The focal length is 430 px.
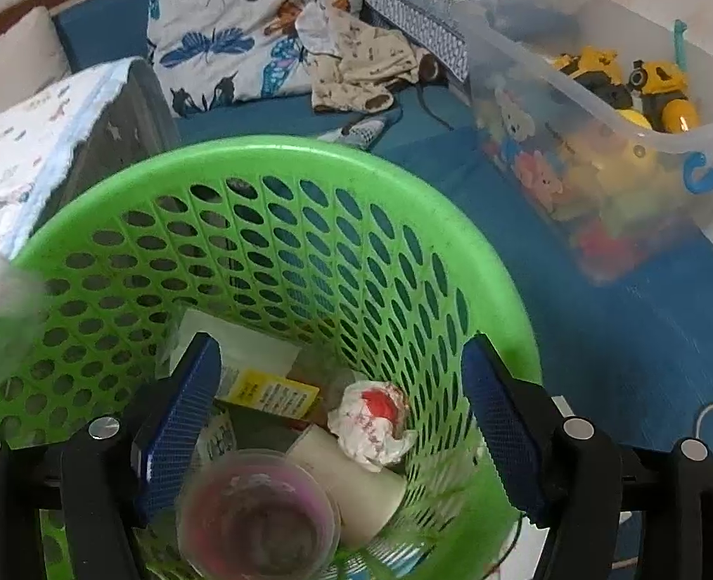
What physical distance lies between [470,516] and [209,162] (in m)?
0.225

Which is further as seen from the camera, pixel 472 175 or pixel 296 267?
pixel 472 175

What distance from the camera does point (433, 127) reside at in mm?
769

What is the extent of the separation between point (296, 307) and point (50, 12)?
1329mm

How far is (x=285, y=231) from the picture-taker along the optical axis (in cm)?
27.7

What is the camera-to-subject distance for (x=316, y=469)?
0.279 metres

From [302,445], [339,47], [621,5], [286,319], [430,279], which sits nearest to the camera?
[430,279]

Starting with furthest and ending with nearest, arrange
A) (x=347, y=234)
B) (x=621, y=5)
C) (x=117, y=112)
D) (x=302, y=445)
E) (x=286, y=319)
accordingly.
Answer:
(x=621, y=5) → (x=117, y=112) → (x=286, y=319) → (x=302, y=445) → (x=347, y=234)

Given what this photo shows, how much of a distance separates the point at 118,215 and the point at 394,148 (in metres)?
0.588

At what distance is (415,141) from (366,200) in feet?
1.862

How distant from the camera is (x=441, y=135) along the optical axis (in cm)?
74.6

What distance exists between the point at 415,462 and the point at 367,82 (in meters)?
0.805

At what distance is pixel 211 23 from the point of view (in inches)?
35.45

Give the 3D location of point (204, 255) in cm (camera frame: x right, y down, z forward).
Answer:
(-10.4, -2.2, 28.5)

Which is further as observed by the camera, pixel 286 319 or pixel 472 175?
pixel 472 175

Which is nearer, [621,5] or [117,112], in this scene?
[117,112]

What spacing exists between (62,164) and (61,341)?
0.164m

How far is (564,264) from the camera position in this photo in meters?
0.532

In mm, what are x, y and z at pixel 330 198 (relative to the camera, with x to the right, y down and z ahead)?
(-15, -53, 245)

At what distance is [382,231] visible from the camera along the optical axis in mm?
237

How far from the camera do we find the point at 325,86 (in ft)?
2.813

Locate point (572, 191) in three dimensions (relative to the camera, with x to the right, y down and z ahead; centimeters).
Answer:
(26.7, -11.3, 47.8)

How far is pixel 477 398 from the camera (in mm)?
108
